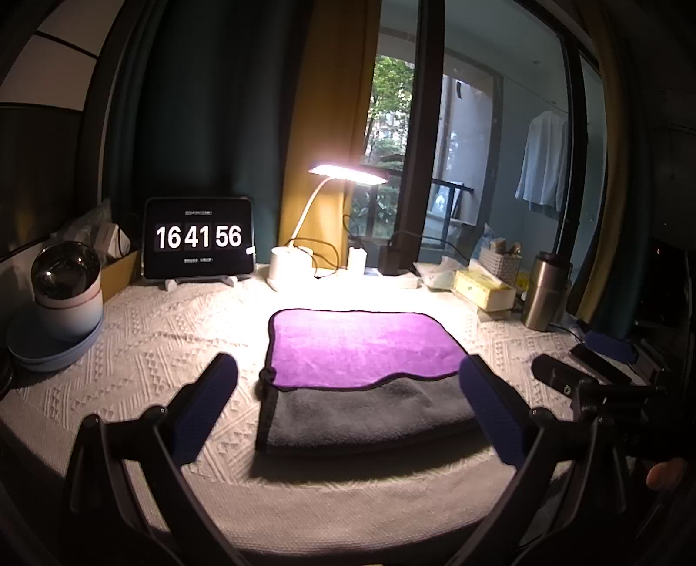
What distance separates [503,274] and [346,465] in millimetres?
633

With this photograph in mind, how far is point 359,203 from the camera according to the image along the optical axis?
87.0cm

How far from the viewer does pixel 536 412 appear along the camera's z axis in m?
0.066

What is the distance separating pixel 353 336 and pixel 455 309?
0.899 feet

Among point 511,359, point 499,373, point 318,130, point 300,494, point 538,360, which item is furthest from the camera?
point 318,130

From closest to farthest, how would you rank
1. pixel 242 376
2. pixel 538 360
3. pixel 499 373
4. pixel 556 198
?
pixel 538 360, pixel 242 376, pixel 499 373, pixel 556 198

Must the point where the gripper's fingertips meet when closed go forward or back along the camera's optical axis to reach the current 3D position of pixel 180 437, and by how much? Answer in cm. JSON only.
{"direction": "back", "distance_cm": 6.8}

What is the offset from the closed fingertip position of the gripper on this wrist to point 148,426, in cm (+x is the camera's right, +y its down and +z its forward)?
(-6.3, 1.1, -7.3)

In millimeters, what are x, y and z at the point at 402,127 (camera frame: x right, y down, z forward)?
(183, -505, 759)

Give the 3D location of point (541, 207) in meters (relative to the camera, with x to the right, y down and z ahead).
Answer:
(1.546, -0.589, 1.644)

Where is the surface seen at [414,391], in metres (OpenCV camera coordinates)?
(0.075, 0.122, 0.272)

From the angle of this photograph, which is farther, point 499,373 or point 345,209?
point 345,209

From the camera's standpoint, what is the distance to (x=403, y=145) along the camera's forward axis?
787mm

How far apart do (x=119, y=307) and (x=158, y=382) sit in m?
0.226

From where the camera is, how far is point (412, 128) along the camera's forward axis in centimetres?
67.8

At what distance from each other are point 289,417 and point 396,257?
1.551ft

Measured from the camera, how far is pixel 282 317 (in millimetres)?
427

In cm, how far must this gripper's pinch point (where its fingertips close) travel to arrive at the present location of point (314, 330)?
28.4

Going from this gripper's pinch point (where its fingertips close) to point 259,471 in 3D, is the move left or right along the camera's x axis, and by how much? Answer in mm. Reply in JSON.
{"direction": "left", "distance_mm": 74}

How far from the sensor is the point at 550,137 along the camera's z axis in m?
1.333

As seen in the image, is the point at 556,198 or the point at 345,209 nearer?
the point at 345,209

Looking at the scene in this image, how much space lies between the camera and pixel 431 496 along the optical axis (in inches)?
6.56

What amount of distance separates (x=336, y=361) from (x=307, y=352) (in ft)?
0.134

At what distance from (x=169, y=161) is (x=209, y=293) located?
1.084ft

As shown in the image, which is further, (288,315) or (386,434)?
(288,315)

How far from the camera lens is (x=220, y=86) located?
1.387 feet

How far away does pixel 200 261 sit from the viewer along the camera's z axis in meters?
0.493
